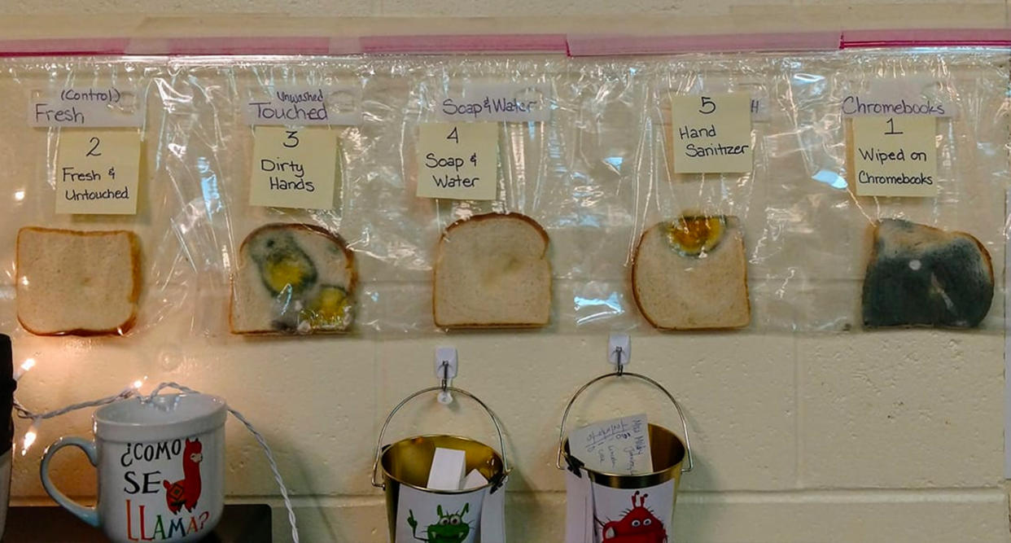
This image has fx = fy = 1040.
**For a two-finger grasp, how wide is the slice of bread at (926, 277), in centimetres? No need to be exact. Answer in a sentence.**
Width-wise, the slice of bread at (926, 277) comes in at 11 centimeters.

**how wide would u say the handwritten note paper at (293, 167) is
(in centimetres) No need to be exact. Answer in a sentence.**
The physical width of the handwritten note paper at (293, 167) comes out to 8 centimeters.

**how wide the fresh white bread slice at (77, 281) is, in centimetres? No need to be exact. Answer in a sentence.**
The fresh white bread slice at (77, 281) has a width of 11 centimeters.

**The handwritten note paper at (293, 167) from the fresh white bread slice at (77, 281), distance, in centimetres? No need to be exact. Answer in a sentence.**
Taking depth into account, the handwritten note paper at (293, 167) and the fresh white bread slice at (77, 281) are 22 centimeters apart.

